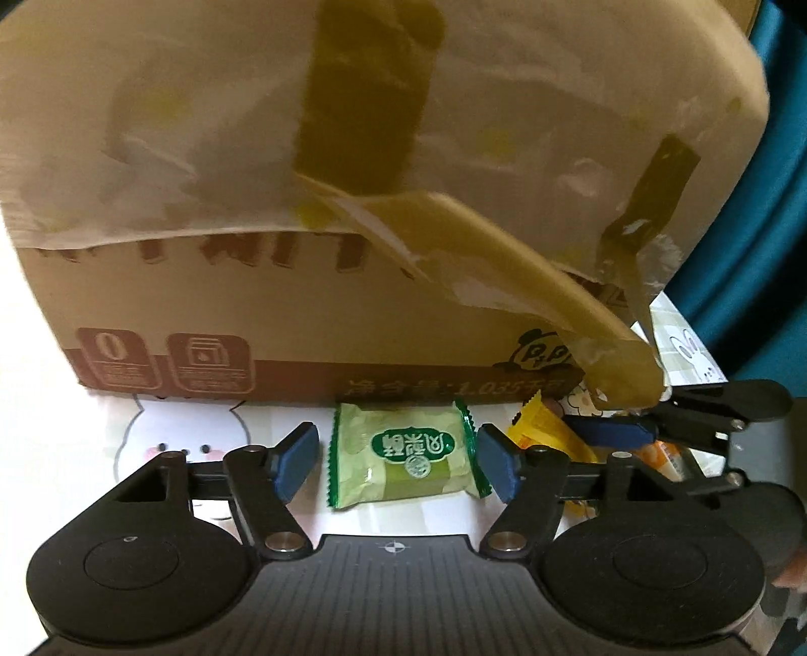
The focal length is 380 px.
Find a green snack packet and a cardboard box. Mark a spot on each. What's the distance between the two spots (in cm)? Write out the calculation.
Green snack packet: at (402, 452), depth ≈ 17.3 cm
Cardboard box: at (306, 317), depth ≈ 13.8 cm
Difference across the image ≈ 7.0 cm
Depth difference = 17.3 - 13.8 = 3.5 cm
Straight-line distance = sqrt(difference across the image^2 + depth difference^2) = sqrt(7.0^2 + 3.5^2) = 7.8 cm
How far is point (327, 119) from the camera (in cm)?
8.0
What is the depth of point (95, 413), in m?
0.150
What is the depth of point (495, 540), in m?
0.062
